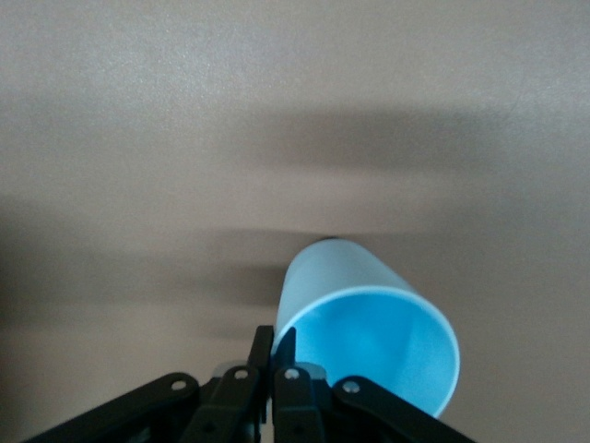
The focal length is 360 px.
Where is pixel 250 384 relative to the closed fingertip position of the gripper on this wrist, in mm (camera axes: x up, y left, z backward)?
(12, 5, 51)

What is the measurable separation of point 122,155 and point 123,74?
0.142ft

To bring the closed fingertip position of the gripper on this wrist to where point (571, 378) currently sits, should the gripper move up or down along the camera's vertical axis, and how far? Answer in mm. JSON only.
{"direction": "down", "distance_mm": 46}

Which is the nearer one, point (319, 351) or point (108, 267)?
point (319, 351)

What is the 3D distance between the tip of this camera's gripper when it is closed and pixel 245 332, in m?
0.079

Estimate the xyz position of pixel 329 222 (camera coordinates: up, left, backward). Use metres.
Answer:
(0.002, -0.019, -0.214)

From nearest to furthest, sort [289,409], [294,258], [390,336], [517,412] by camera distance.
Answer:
[289,409]
[390,336]
[294,258]
[517,412]

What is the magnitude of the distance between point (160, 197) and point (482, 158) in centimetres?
18.6

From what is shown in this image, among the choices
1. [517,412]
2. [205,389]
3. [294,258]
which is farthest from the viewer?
[517,412]

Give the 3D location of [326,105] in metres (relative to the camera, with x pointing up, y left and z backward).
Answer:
(0.065, -0.016, -0.193)

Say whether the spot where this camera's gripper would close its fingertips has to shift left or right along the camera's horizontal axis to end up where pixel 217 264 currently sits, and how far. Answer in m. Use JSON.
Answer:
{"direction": "left", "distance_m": 0.040}

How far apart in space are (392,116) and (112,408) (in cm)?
17.9

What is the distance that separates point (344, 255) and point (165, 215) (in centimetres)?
10.9

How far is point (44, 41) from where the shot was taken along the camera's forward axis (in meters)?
0.183

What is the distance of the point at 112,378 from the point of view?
251mm

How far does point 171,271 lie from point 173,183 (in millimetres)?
57

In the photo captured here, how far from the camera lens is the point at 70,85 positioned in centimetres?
18.9

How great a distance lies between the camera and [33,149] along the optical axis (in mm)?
200

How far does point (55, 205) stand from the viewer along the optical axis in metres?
0.211

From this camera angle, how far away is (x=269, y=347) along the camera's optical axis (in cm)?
14.2

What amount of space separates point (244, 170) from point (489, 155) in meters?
0.139

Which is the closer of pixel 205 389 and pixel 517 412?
pixel 205 389

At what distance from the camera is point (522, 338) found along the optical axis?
0.239 m

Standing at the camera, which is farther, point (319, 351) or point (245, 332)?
point (245, 332)

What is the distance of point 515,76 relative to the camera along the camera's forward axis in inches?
7.37

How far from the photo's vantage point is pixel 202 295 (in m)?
0.230

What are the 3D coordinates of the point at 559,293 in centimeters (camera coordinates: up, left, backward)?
(-4.4, -16.8, -22.8)
